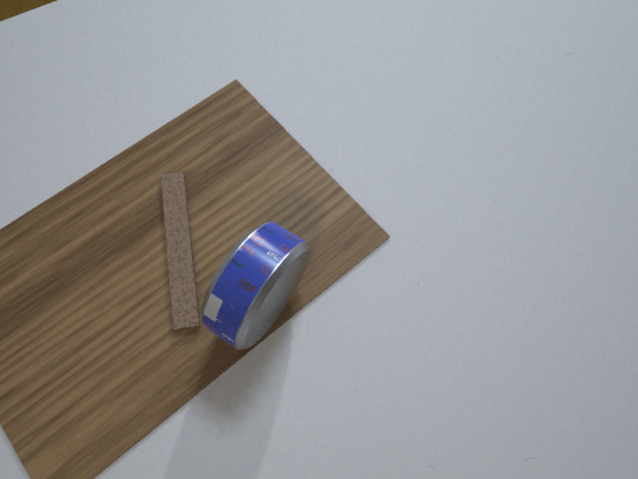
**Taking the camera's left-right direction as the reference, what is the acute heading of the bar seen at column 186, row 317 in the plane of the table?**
roughly 79°

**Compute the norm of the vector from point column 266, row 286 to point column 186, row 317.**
roughly 0.100 metres

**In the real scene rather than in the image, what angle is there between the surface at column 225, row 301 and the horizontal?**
roughly 38°

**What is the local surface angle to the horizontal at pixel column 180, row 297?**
roughly 0°

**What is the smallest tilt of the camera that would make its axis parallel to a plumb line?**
roughly 23°

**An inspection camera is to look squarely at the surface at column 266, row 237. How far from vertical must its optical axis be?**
roughly 30°

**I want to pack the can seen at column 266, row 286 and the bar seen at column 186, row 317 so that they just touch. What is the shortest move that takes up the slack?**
roughly 0.018 metres

